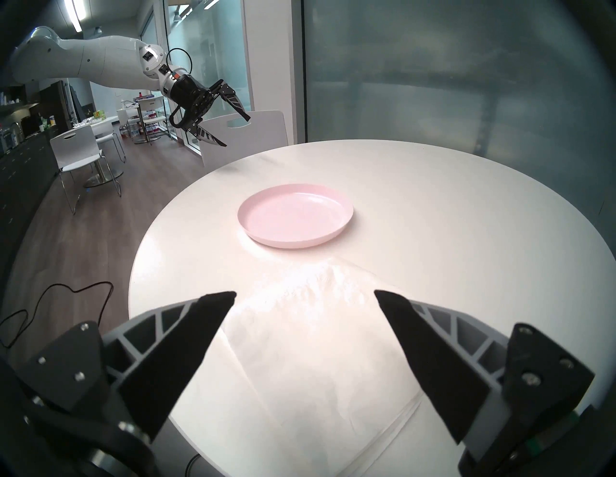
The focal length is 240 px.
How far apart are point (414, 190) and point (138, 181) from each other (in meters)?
3.309

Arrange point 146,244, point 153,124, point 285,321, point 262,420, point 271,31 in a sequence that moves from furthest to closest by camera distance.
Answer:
point 153,124, point 271,31, point 146,244, point 285,321, point 262,420

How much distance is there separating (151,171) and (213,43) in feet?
6.195

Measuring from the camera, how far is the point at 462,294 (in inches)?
9.68

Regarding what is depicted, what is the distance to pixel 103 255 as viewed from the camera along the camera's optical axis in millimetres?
1567

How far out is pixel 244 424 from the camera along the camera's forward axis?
155 mm

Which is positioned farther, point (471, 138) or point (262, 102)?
point (262, 102)

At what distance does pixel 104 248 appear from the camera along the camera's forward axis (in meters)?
1.629

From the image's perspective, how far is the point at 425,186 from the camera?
474 mm

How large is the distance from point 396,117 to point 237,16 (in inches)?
61.81

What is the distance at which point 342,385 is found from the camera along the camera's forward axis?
175mm

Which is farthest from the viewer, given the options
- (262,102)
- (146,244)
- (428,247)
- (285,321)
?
(262,102)

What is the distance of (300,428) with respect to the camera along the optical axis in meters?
0.150

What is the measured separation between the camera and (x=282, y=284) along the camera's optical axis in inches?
10.66

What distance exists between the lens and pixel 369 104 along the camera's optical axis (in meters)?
1.003

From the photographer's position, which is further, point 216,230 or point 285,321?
point 216,230

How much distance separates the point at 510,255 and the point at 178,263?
463 mm

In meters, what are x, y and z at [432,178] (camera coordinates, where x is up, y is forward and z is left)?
(0.123, 0.509, -0.288)

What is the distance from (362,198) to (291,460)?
0.397m

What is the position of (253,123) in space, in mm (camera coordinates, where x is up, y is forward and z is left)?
(540, 1129, 254)

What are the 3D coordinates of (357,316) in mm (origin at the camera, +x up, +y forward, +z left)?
(-84, 231, -53)

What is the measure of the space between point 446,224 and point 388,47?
0.854 metres

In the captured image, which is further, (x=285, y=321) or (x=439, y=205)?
(x=439, y=205)
